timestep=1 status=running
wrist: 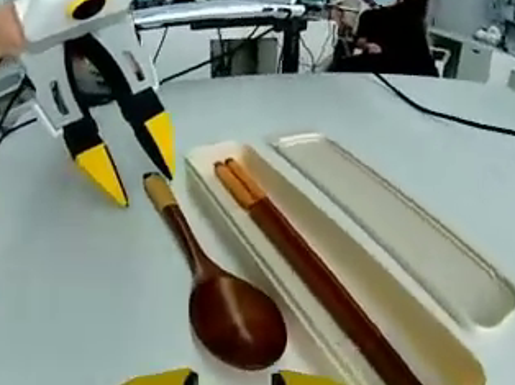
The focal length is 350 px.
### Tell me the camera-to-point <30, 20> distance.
about 5.8 inches

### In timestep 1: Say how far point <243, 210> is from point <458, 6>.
about 211.0 inches

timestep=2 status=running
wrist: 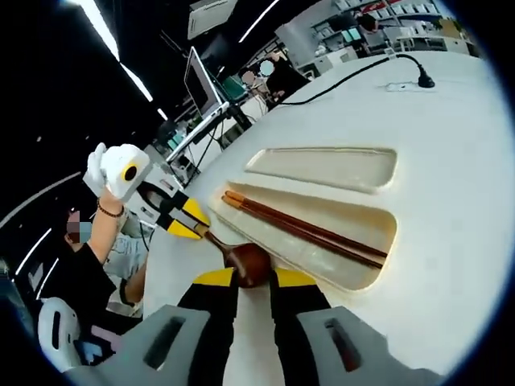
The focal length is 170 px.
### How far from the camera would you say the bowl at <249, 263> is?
about 4.9 inches

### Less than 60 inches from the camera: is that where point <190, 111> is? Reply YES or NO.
NO

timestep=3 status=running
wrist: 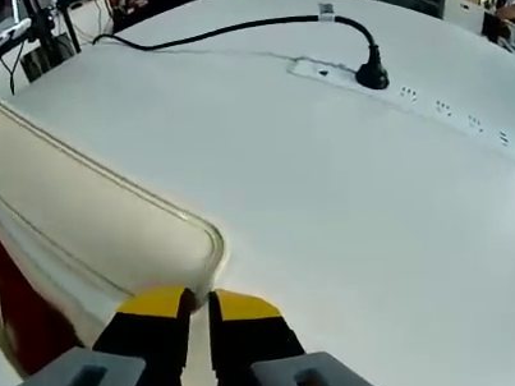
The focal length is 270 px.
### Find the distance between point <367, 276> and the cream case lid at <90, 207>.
about 6.0 inches

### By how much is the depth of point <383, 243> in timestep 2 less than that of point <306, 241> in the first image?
4.7 inches

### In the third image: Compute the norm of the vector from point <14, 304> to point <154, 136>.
about 6.6 inches

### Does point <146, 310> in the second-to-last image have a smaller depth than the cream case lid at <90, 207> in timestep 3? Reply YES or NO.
NO

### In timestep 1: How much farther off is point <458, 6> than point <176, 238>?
about 142.1 inches

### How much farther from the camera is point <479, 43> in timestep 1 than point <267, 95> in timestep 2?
20.2 inches

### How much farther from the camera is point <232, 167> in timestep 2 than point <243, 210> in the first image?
5.3 inches

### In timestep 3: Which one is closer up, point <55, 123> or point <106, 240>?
point <106, 240>

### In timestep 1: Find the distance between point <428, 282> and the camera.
about 7.0 inches

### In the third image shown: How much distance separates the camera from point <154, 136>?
about 8.2 inches

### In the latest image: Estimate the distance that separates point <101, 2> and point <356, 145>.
about 76.8 inches

